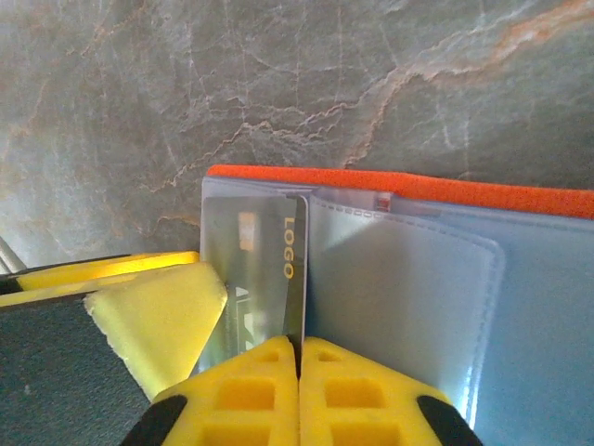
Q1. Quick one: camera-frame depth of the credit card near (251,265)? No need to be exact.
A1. 109 mm

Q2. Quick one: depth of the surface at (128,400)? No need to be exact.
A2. 86 mm

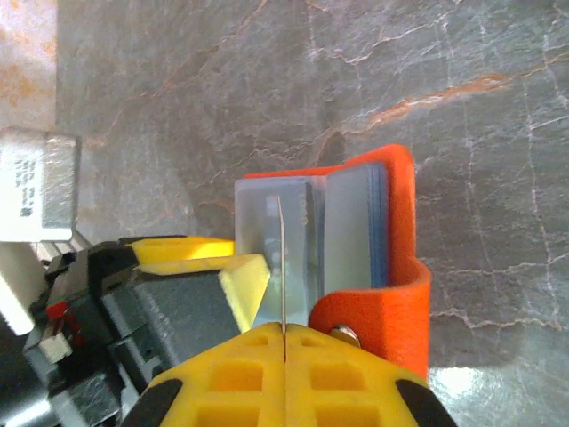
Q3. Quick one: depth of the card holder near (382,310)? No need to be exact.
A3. 79 mm

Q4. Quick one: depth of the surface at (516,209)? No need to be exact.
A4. 116 mm

